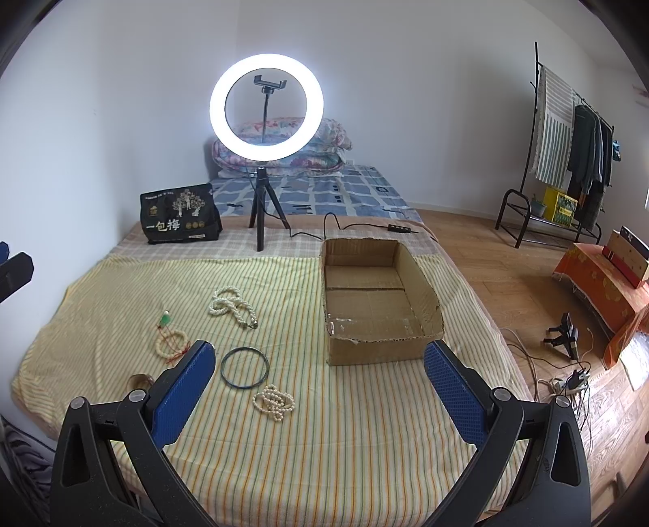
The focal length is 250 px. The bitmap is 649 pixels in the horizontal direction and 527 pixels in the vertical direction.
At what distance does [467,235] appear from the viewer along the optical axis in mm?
1521

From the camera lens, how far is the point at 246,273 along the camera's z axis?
0.504 meters

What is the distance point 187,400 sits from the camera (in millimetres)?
74

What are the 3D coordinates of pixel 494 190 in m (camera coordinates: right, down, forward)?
(1.532, -0.690, 1.710)

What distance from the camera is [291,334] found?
0.377m

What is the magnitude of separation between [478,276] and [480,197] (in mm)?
1076

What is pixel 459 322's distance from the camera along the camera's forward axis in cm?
39.7

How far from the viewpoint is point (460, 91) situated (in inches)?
50.81

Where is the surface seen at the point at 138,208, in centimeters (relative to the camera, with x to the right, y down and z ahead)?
(-63.8, -21.4, 69.3)

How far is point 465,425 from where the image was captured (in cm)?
6.2

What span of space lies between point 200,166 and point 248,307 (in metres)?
1.070

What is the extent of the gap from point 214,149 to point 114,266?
90.1 centimetres

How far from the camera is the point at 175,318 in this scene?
38.8cm

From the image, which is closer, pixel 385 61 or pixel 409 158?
pixel 385 61

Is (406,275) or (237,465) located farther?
(406,275)

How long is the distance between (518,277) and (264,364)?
4.782 feet

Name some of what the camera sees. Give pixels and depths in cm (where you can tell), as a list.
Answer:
- clothes rack (536, 101)
- bangle (244, 368)
- empty cardboard box (377, 296): 45.0 cm
